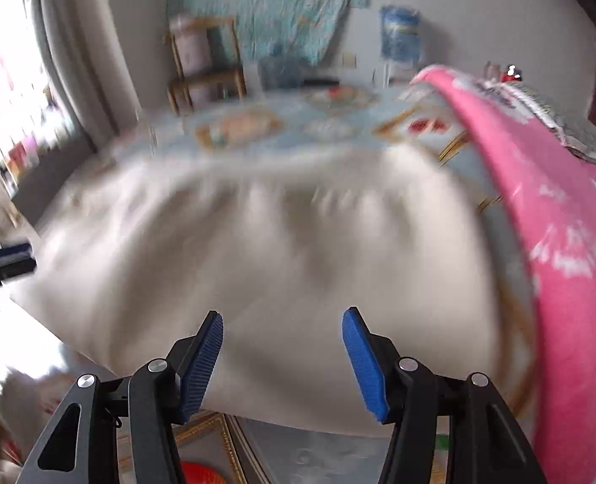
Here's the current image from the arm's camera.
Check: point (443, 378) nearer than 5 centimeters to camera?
No

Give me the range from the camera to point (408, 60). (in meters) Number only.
1.215

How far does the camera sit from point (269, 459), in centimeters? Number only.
11.2

